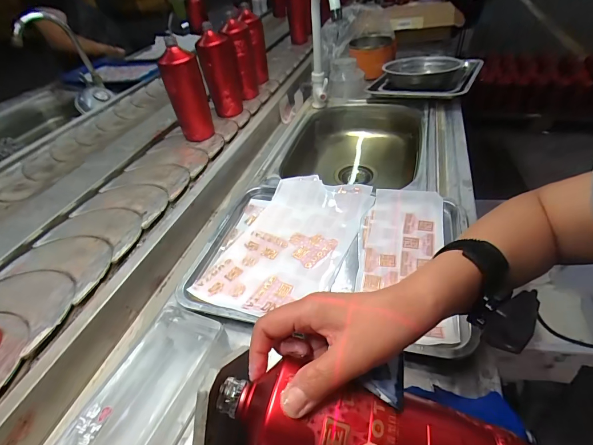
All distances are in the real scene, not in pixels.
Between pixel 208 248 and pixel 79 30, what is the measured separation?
180.7 cm

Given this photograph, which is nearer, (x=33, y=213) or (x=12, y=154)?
(x=33, y=213)

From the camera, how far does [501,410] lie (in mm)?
284

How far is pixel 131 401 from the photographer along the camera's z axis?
0.32 m

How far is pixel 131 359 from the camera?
0.36 m

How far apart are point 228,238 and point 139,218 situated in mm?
173

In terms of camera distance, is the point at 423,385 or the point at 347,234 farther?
the point at 347,234

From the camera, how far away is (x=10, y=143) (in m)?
0.83

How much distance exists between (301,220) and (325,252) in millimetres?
85

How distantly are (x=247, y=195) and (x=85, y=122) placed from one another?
63.9cm

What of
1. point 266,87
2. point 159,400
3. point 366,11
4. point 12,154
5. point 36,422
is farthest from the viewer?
point 366,11

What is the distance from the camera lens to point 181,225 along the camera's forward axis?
588 mm

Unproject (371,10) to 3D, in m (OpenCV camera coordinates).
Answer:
(0.272, -0.773, 1.198)

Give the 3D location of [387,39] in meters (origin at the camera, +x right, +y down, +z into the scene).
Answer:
(0.332, -0.664, 1.197)

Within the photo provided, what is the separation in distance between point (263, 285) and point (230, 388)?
220 mm

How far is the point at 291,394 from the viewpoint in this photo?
0.21m

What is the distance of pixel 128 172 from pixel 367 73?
2.509ft

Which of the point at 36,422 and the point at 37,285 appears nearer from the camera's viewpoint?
the point at 36,422

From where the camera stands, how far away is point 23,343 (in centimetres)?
41.3

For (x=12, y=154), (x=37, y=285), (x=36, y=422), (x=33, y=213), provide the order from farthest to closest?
(x=12, y=154), (x=33, y=213), (x=37, y=285), (x=36, y=422)

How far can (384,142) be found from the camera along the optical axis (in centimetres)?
85.3

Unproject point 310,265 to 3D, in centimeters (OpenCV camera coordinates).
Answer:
(2.1, 6.4, 49.1)

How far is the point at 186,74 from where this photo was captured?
71.0cm
